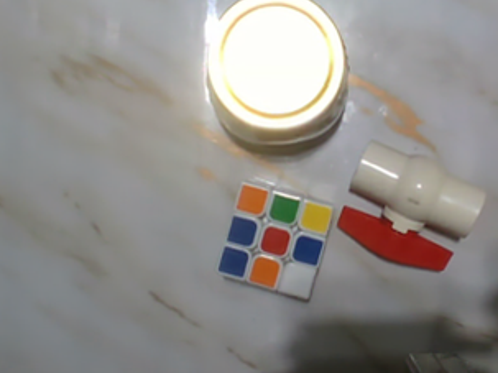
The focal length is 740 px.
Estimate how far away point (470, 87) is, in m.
0.467
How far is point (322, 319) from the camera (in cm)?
47.0
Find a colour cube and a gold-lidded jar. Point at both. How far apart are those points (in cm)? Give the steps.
Colour cube: pixel (276, 237), depth ≈ 41.4 cm
Gold-lidded jar: pixel (276, 66), depth ≈ 37.9 cm
Gap in the image plane ≈ 8.9 cm
Depth gap = 41.4 - 37.9 = 3.5 cm
Total distance = √(gap in the image plane² + depth gap²) = √(8.9² + 3.5²) = 9.6 cm
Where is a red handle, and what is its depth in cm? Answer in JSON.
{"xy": [396, 240], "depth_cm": 45.7}
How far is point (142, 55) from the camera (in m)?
0.462
